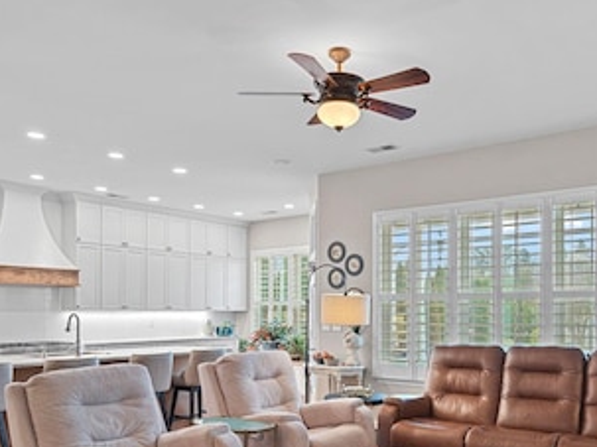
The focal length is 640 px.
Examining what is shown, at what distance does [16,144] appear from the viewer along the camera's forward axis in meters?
6.41

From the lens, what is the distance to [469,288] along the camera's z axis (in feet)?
19.6

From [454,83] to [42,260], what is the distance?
19.8 feet

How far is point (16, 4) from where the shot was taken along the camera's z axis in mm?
3616

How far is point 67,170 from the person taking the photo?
748 cm

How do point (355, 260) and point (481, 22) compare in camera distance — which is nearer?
point (481, 22)

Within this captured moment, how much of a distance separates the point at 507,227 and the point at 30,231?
230 inches

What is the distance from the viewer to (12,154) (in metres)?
6.78

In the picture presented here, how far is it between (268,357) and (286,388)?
0.88 feet

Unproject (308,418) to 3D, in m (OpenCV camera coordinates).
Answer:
(0.07, 1.34, 4.31)

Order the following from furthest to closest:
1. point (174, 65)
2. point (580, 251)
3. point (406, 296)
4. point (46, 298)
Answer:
point (46, 298)
point (406, 296)
point (580, 251)
point (174, 65)

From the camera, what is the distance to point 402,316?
251 inches

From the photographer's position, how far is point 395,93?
190 inches

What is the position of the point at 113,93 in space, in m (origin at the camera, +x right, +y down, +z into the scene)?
(-1.31, -0.91, 4.93)

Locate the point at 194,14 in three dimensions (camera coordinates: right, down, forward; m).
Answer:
(-0.54, -1.10, 3.66)

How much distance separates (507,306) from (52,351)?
582cm

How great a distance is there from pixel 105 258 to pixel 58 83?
15.5 feet

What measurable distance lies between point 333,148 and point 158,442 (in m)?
3.55

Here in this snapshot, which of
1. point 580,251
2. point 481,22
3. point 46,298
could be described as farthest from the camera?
point 46,298

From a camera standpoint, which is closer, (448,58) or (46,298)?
(448,58)

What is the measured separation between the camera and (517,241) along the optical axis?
572 cm

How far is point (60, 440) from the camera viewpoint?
317cm

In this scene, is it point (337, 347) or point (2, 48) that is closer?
point (2, 48)
